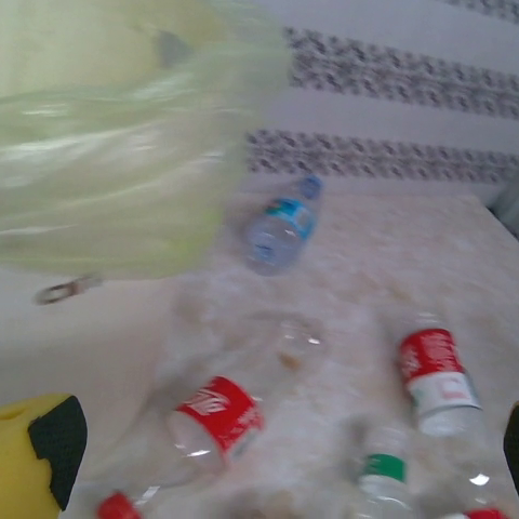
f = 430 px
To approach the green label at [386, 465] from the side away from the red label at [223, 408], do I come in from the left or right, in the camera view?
right
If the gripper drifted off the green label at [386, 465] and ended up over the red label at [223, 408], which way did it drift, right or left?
left
